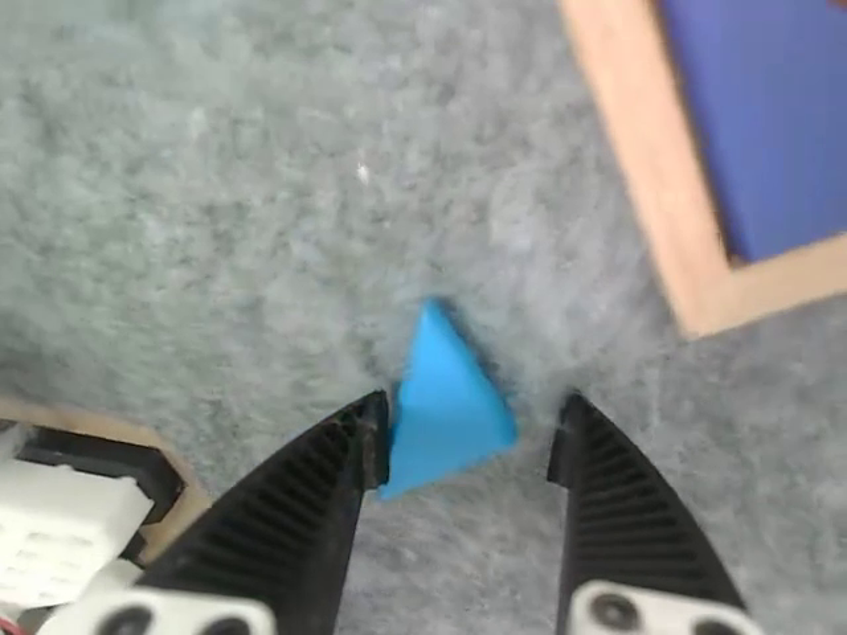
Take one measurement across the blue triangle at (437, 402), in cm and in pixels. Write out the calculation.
Real span ~ 2.3 cm
Opposite edges: (394, 396), (513, 415)
Span in the image = sqrt((513 - 394)**2 + (415 - 396)**2) = 121 px
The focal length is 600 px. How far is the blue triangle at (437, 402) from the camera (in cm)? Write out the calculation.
Depth = focal length * real span / span in the image = 600 * 2.3 / 121 = 11.4 cm
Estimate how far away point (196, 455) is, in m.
0.134
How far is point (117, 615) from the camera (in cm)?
7.1
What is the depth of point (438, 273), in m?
0.107
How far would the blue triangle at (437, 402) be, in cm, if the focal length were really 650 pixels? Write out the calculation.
Depth = focal length * real span / span in the image = 650 * 2.3 / 121 = 12.4 cm
